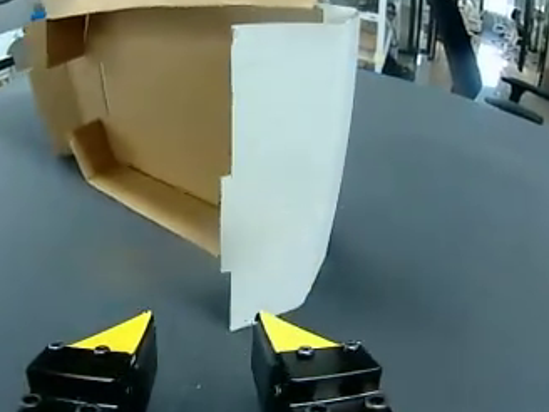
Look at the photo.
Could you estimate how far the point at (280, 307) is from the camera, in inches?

6.6 inches

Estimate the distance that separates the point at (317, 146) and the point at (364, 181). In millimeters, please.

157 millimeters

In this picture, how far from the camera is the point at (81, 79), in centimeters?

24.4 centimeters

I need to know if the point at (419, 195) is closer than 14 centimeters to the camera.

no

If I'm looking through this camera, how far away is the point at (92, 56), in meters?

0.226 meters

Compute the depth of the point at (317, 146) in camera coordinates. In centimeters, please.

12.9 centimeters

